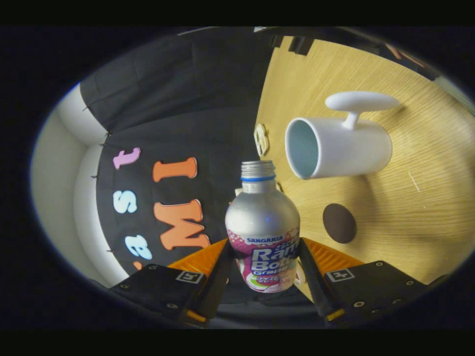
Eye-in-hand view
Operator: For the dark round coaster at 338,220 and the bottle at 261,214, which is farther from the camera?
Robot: dark round coaster
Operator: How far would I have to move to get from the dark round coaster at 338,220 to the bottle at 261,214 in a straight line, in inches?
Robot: 7.3
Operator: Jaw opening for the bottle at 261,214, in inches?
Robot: 2.1
